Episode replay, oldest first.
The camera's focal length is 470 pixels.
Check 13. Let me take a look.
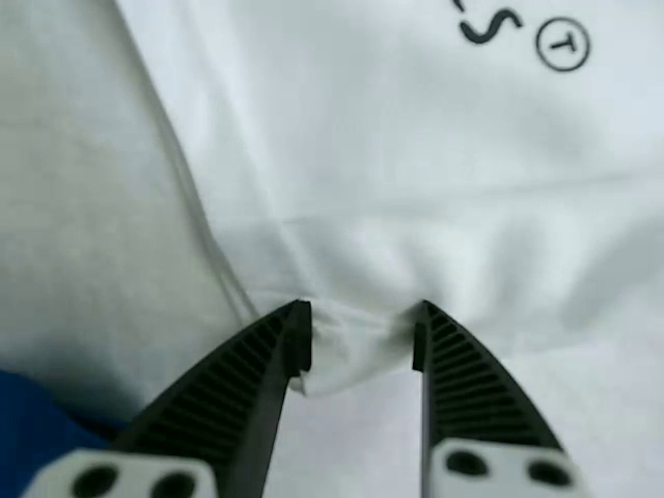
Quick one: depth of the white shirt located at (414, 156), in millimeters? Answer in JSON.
{"value_mm": 118}

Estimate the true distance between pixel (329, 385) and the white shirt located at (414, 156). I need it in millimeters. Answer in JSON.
{"value_mm": 66}

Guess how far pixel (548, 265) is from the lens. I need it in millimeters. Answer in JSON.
{"value_mm": 125}

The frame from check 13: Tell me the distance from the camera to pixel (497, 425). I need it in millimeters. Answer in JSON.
{"value_mm": 85}

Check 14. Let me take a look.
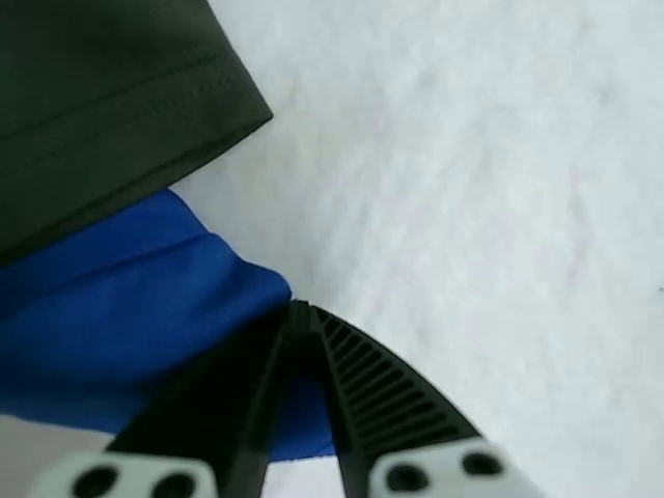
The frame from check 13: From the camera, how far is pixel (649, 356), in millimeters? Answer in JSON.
{"value_mm": 128}

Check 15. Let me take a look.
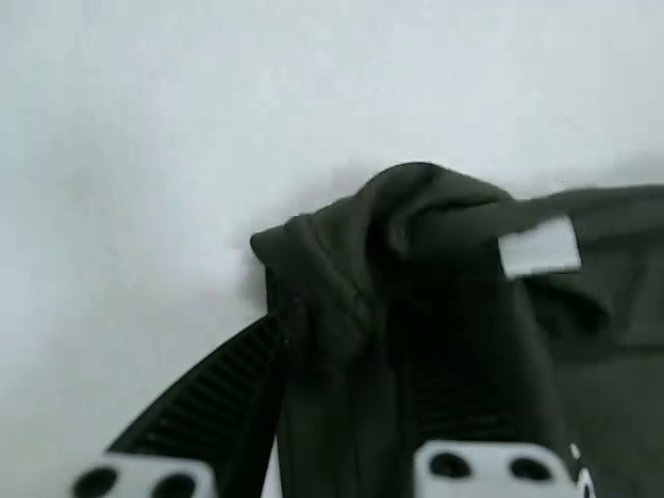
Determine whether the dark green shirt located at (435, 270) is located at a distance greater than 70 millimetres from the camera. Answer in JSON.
{"value": true}

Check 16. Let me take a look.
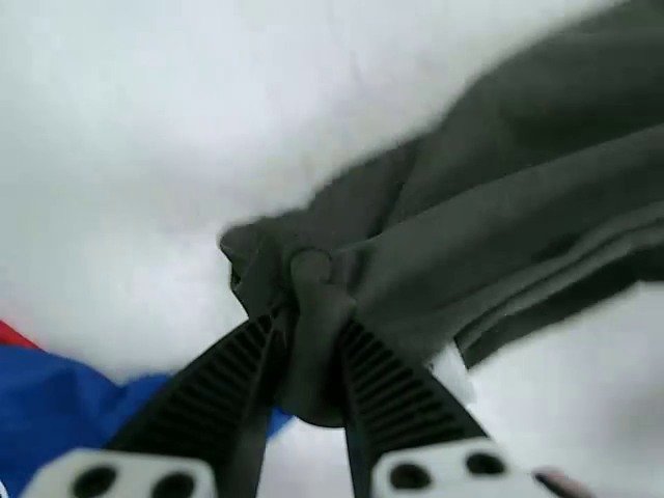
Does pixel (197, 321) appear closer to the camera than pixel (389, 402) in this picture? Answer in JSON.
{"value": false}

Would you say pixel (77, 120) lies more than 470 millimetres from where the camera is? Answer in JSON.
{"value": false}

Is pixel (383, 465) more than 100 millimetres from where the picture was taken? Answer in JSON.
{"value": false}

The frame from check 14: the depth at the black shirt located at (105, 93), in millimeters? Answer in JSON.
{"value_mm": 103}

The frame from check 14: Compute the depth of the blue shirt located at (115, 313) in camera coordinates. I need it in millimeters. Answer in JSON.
{"value_mm": 103}

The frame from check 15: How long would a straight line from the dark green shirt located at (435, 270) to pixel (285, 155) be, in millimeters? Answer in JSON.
{"value_mm": 61}

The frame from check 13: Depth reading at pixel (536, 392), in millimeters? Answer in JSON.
{"value_mm": 132}

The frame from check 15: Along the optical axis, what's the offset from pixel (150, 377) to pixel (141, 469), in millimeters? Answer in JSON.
{"value_mm": -75}

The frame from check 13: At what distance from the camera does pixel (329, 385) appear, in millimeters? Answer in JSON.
{"value_mm": 131}

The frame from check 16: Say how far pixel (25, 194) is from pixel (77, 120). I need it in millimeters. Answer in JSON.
{"value_mm": 47}

